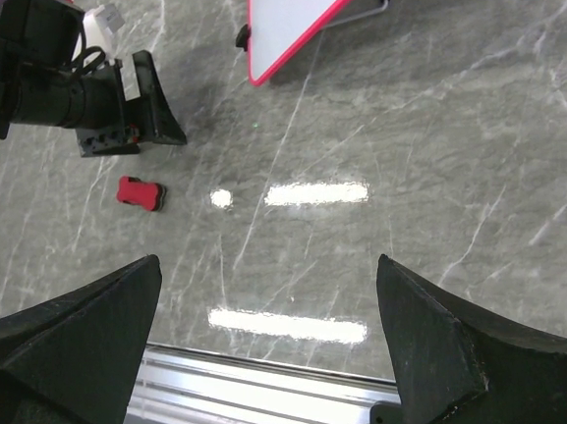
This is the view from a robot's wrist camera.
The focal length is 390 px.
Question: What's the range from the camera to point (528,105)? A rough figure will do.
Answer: approximately 36 cm

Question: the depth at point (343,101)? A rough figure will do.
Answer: approximately 43 cm

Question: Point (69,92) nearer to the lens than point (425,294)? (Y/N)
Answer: N

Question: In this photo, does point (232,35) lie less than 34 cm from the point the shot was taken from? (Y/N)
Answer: N

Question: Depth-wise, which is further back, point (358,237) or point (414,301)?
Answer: point (358,237)

